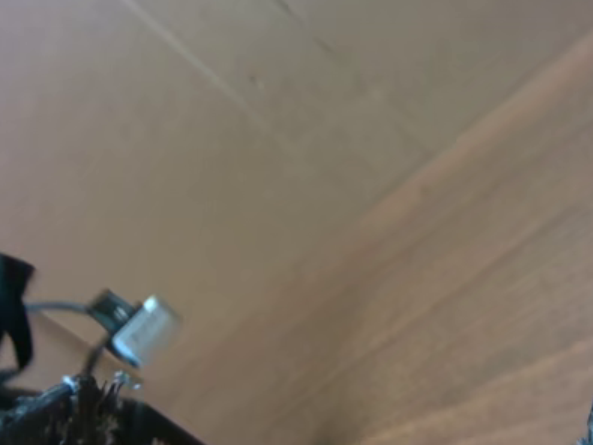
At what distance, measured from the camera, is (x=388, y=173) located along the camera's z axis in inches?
25.69

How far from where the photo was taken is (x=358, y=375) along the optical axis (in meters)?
0.426

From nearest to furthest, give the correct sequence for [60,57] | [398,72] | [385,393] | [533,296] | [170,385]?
[533,296]
[385,393]
[398,72]
[60,57]
[170,385]

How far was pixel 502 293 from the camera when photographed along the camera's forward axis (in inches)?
13.41

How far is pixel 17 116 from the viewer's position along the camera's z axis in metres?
0.752

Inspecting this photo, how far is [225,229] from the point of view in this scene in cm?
77.9

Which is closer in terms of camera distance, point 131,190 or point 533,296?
point 533,296

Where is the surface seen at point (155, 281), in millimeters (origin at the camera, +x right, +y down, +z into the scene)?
(-243, 104, 887)

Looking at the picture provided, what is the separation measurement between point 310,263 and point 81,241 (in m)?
0.411

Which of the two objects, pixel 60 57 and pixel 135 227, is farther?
pixel 135 227

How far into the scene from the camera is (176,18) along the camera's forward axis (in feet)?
1.993

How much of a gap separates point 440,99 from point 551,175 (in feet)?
0.745

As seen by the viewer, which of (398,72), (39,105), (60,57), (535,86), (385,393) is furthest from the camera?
(39,105)

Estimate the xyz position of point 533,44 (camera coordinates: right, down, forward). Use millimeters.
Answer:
(265, -200, 516)

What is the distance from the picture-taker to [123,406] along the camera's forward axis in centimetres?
29.7

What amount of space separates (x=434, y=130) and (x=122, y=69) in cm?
41.2

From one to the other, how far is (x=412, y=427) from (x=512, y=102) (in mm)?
376

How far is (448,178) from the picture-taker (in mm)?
536

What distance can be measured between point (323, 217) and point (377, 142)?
0.147 metres

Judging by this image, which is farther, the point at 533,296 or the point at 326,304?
the point at 326,304

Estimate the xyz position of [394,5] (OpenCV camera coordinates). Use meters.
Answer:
(0.109, -0.242, 0.533)

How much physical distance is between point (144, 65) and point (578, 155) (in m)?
0.529

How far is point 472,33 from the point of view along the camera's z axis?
1.732ft
